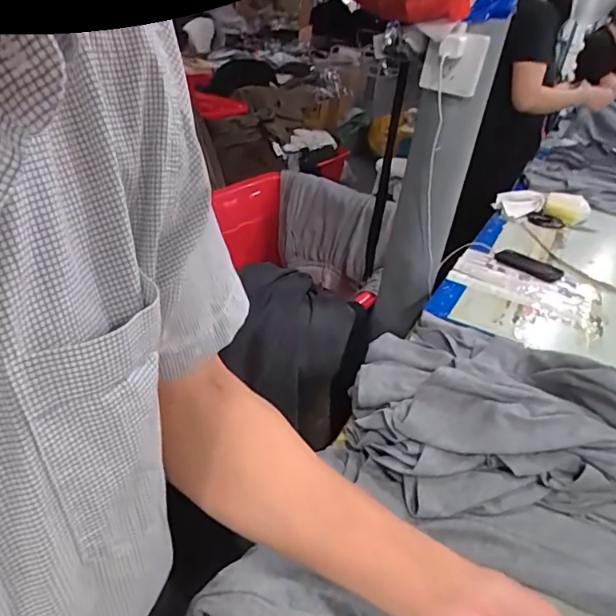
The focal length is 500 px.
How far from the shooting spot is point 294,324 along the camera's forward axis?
103.3 centimetres

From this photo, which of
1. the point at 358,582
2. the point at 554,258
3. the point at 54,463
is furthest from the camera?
the point at 554,258

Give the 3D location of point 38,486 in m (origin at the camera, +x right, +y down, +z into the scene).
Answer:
(-0.107, 0.071, 0.200)

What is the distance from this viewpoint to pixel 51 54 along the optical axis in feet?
0.434

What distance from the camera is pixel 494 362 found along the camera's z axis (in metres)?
0.778

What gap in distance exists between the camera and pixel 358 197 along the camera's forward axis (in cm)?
173.6

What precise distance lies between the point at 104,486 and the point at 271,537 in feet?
0.472

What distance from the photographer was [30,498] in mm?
200

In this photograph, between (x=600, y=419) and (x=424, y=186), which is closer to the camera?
(x=600, y=419)

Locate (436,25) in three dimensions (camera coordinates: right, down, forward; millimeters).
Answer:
(193, -424, 756)

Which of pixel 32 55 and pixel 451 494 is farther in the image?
pixel 451 494

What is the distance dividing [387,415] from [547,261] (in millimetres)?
823

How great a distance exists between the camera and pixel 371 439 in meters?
0.601

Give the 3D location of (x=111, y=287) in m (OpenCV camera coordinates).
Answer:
(-0.087, -0.009, 0.222)

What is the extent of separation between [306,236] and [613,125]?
119.7 cm

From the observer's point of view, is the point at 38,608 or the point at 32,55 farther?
the point at 38,608

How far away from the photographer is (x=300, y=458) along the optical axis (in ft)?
1.175

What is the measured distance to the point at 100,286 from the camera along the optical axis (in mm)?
219

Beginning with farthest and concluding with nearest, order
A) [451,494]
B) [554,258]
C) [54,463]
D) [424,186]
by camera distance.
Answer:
[554,258]
[424,186]
[451,494]
[54,463]

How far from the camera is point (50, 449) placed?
0.661 feet

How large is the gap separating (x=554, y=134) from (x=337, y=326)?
1.890 m

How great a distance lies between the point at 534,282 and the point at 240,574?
0.889 meters

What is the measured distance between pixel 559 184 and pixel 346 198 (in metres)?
0.715
